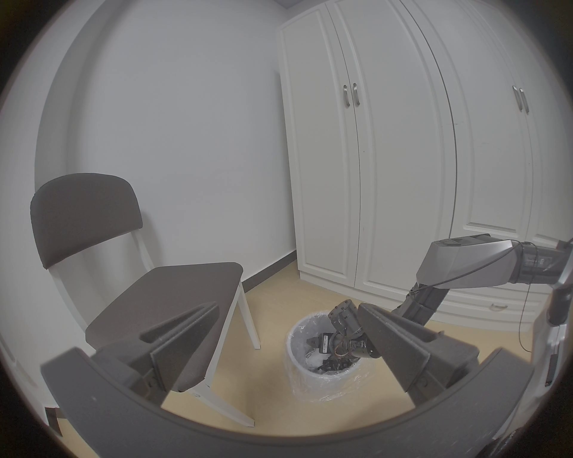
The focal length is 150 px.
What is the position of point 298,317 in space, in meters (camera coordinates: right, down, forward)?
(0.063, 0.466, 0.756)

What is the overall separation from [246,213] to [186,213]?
0.360 meters

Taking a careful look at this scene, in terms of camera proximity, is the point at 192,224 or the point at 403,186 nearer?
the point at 403,186

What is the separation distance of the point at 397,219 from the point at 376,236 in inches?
4.92

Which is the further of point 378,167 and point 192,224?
point 192,224

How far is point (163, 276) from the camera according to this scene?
402 millimetres

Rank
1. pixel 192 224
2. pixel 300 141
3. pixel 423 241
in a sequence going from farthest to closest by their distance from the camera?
pixel 300 141
pixel 192 224
pixel 423 241

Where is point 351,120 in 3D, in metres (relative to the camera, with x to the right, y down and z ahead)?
(0.286, -0.484, 0.568)

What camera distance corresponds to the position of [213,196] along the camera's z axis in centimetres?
75.8

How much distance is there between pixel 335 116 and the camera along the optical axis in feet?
1.985

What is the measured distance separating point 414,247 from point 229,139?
3.516 ft

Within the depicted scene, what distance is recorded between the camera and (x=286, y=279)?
1.111 m

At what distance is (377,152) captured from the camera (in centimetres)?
54.8

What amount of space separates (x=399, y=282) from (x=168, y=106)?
1.378 m

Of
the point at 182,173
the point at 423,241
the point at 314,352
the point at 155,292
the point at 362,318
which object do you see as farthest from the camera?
the point at 182,173

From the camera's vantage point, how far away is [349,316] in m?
0.263

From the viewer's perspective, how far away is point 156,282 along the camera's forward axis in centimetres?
37.2

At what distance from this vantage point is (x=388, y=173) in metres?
0.547

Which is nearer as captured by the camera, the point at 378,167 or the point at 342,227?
the point at 378,167

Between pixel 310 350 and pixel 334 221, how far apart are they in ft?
1.943

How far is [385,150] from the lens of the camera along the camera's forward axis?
525 millimetres

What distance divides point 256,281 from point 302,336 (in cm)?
67.8

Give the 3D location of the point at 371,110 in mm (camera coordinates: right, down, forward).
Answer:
(357, -500, 499)
